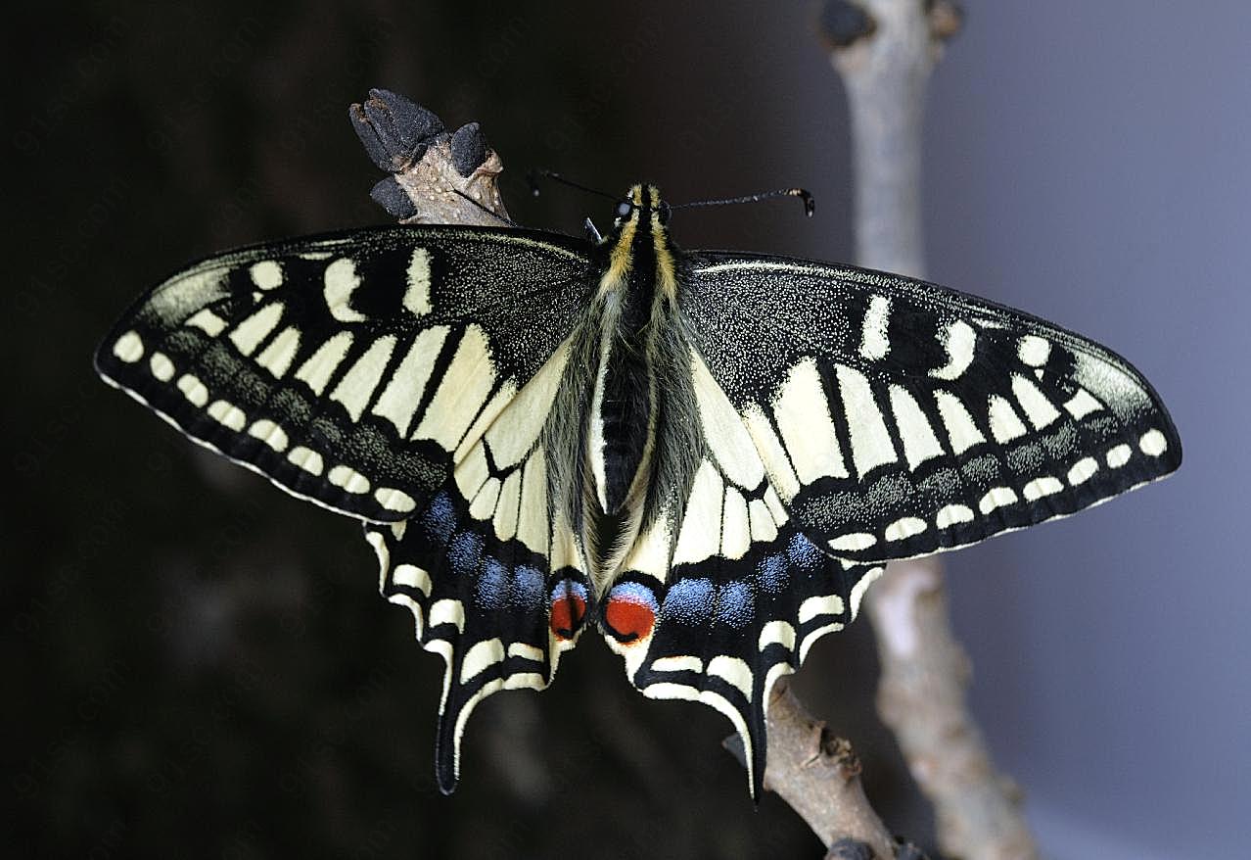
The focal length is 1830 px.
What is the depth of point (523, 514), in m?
0.13
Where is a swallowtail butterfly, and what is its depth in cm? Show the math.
Position in the image: (629, 433)
Edges: (104, 373), (1170, 471)
Size in pixels = √((1170 − 104)² + (471 − 373)²) = 1070 px
Physical size ≈ 7.4 cm
Depth = focal length × physical size / size in pixels = 1830 × 7.4 / 1070 = 12.7 cm
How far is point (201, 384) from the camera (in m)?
0.12
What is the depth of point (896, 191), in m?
0.15
